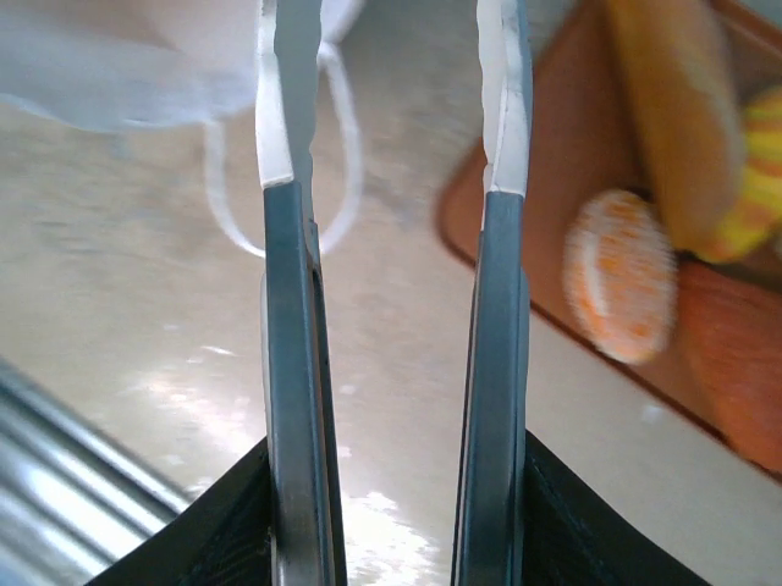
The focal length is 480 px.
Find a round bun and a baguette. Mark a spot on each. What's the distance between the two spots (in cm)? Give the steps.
Round bun: at (620, 275), depth ~ 29.1 cm
Baguette: at (678, 122), depth ~ 28.1 cm
Offset across the image ~ 9.5 cm
Depth offset = 29.1 - 28.1 = 1.0 cm
Distance = sqrt(offset across the image**2 + depth offset**2) = sqrt(9.5**2 + 1.0**2) = 9.6 cm
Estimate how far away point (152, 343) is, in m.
0.350
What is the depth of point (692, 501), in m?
0.332
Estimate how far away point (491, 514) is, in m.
0.075
